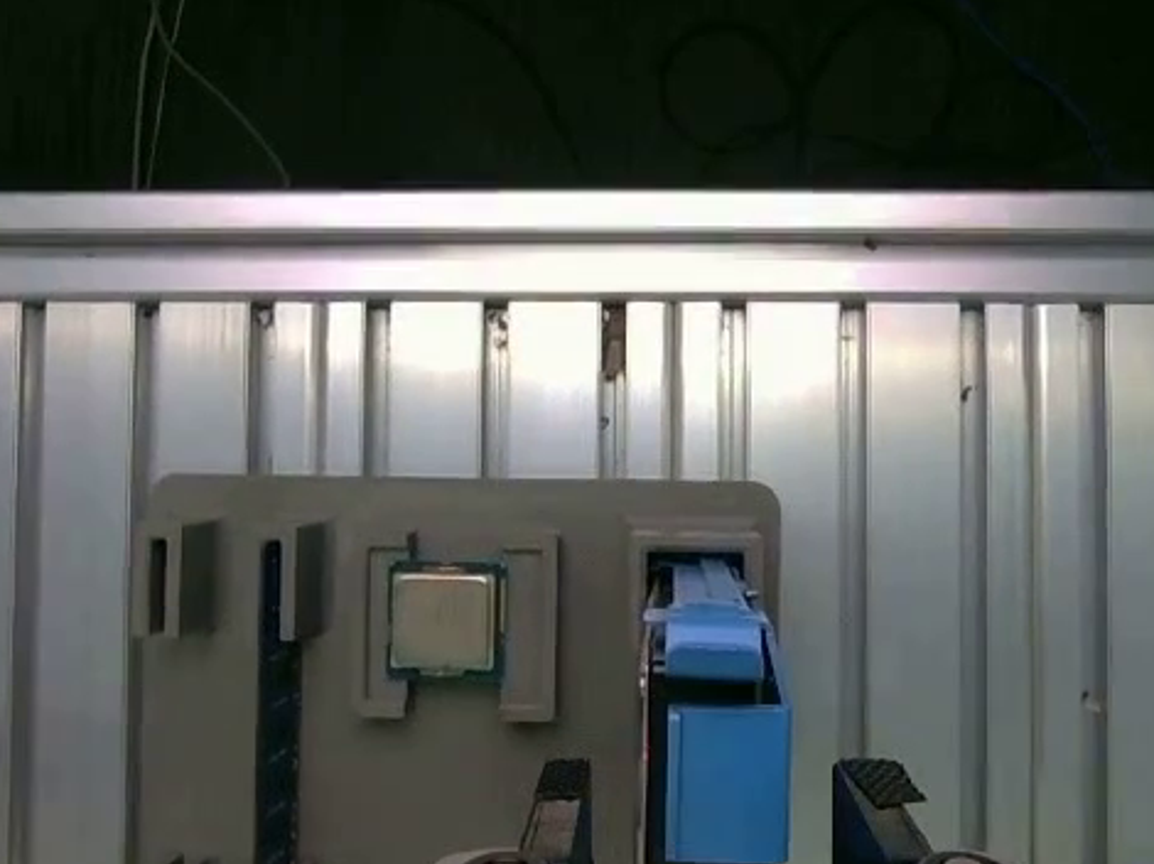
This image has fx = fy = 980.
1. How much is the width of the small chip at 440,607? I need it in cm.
3.3cm.
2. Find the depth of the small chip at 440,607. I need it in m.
0.303m.
